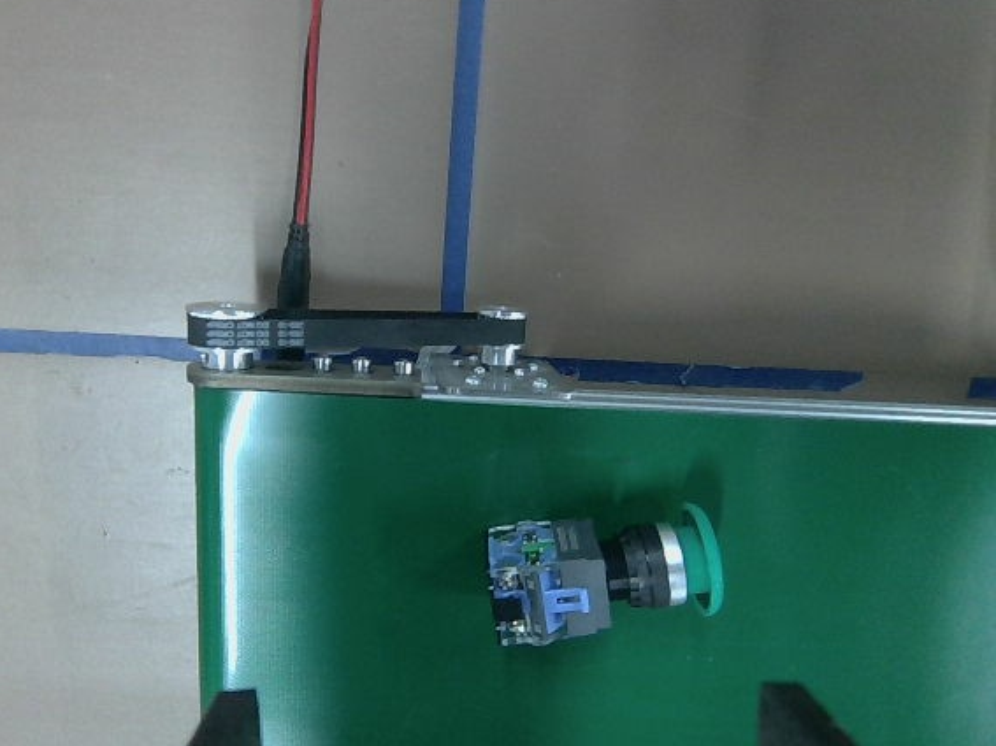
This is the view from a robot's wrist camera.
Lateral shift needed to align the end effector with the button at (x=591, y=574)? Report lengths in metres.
0.038 metres to the right.
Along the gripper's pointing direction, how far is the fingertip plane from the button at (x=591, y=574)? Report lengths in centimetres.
Still 11.6 centimetres.
